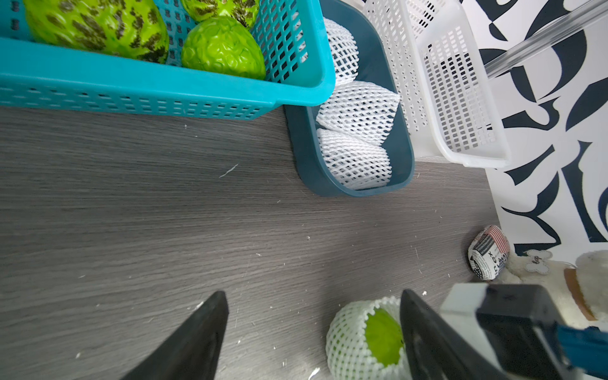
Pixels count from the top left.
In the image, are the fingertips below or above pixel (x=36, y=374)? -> above
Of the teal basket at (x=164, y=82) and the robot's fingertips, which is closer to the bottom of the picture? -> the robot's fingertips
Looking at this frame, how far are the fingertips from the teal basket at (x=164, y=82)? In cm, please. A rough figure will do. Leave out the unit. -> 12
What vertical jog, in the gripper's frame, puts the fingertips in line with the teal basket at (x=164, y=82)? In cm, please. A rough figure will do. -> up 8
